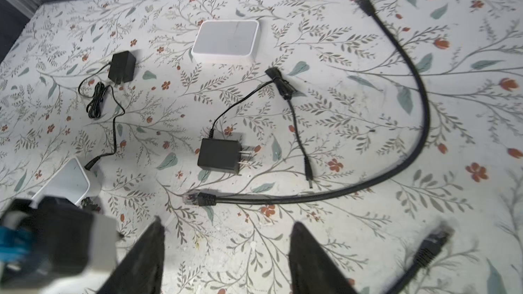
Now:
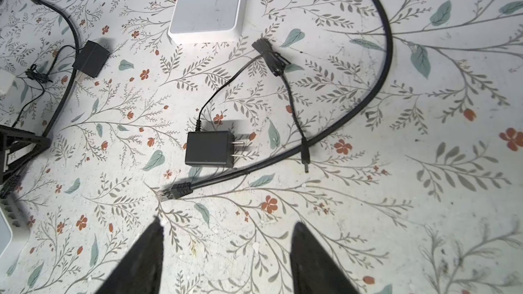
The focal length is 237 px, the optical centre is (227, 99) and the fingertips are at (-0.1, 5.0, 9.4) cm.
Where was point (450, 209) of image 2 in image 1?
[422, 226]
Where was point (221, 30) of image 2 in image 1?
[238, 55]
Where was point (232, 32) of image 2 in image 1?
[247, 57]
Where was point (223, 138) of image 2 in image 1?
[234, 147]
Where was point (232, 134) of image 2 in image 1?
[240, 144]
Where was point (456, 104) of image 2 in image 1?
[432, 138]
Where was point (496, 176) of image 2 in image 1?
[461, 201]
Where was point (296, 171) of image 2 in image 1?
[293, 182]
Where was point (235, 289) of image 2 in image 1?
[232, 281]
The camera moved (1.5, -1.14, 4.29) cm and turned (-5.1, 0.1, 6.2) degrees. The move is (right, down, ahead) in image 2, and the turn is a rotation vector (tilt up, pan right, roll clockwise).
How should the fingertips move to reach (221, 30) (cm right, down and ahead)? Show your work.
Match in image 1: (238, 55)
Lens distortion: small
Without the rotation = (238, 55) rotated by (5.1, -0.1, -6.2) degrees = (232, 32)
Parallax in x = 232 - 221 = 11 px
Pixels from centre = 232 - 227 = 5 px
Depth = (focal length * move right - pixels from centre * move ahead) / parallax = (237 * 1.5 - 5 * 4.29) / 11 = (355.5 - 21.45) / 11 = 334.05 / 11 = 30.4 cm
Right of the camera ≈ -0.7 cm
Down from the camera ≈ -8.3 cm
Offset = (right, down, depth) - fingertips = (-0.7, -8.3, 30.4) - (-0.1, 5.0, 9.4) = (-0.6, -13.3, 21.0) cm
Between the fingers? no
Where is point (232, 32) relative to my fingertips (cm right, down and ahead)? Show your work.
Match in image 1: (247, 57)
Lens distortion: small
Without the rotation = (247, 57) rotated by (5.1, -0.1, -6.2) degrees = (241, 33)
Parallax in x = 241 - 232 = 9 px, too small to triangulate
Depth by eye ≈ 30.6 cm
Right of the camera ≈ 0.7 cm
Down from the camera ≈ -8.2 cm
Offset = (right, down, depth) - fingertips = (0.7, -8.2, 30.6) - (-0.1, 5.0, 9.4) = (0.8, -13.2, 21.2) cm
Between the fingers? no
